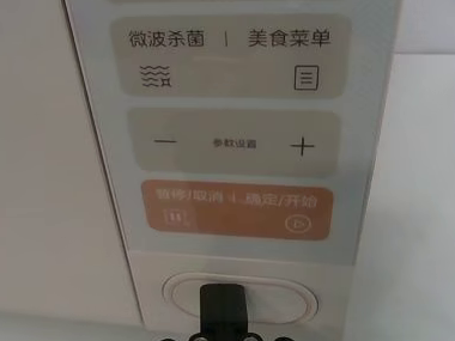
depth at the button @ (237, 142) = 13.3 centimeters
